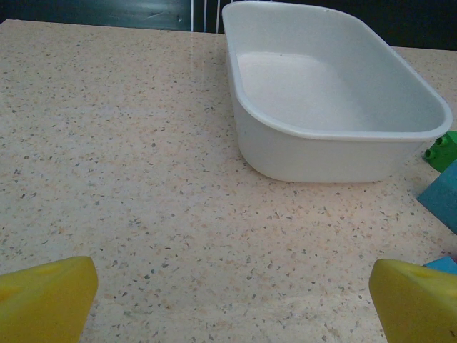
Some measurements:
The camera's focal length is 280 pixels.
Which way should the wrist camera pan, right or left, to bring the blue lego at (438, 198) to the middle of the image?

right

Would a rule saying the gripper must be to the left of the blue lego at (438, 198), in the camera's view, be satisfied?

yes

